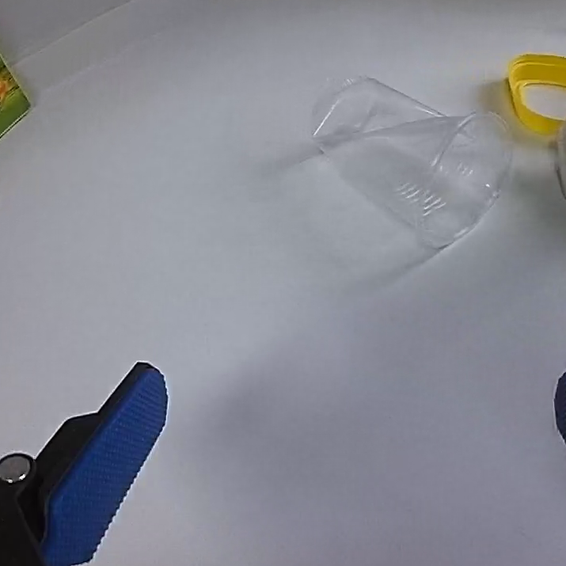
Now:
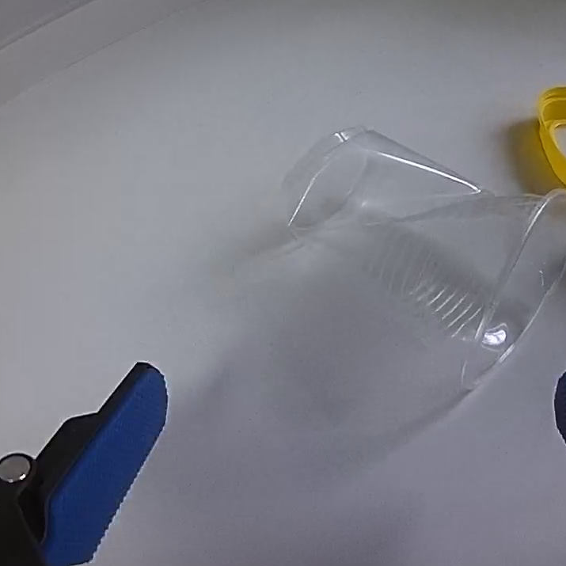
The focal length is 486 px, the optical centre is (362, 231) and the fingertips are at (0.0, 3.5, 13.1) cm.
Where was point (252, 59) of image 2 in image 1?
[289, 30]
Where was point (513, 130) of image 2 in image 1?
[489, 87]
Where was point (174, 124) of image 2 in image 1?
[226, 77]
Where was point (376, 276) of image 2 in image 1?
[372, 178]
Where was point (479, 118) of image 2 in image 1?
[465, 79]
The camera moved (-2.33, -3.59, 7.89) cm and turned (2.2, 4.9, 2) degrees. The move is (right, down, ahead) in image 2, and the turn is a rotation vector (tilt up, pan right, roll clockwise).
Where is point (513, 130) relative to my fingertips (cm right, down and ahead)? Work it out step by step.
Same point in image 1: (489, 87)
Lens distortion: small
Corrected for the turn = (489, 87) rotated by (-2.2, -4.9, -2) degrees = (440, 106)
Disparity in x = 440 - 513 = -73 px
Pixels from centre = 440 - 362 = 78 px
Depth = (focal length · move right - pixels from centre · move ahead) / disparity = (486 · (-2.33) - 78 · 7.89) / (-73) = (-1132.38 - 615.42) / (-73) = -1747.8 / (-73) = 23.9 cm
Right of the camera ≈ 7.8 cm
Down from the camera ≈ -5.2 cm
From the fingertips = (right, down, depth) - fingertips = (7.8, -5.2, 23.9) - (0.0, 3.5, 13.1) = (7.8, -8.7, 10.8) cm
Between the fingers? no
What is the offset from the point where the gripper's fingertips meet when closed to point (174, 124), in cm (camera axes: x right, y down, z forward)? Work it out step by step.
Same point in image 1: (226, 77)
Lens distortion: too large to triangulate
Estimated depth ≈ 24.7 cm
Right of the camera ≈ -10.3 cm
Down from the camera ≈ -5.9 cm
From the fingertips = (right, down, depth) - fingertips = (-10.3, -5.9, 24.7) - (0.0, 3.5, 13.1) = (-10.3, -9.4, 11.6) cm
Between the fingers? no
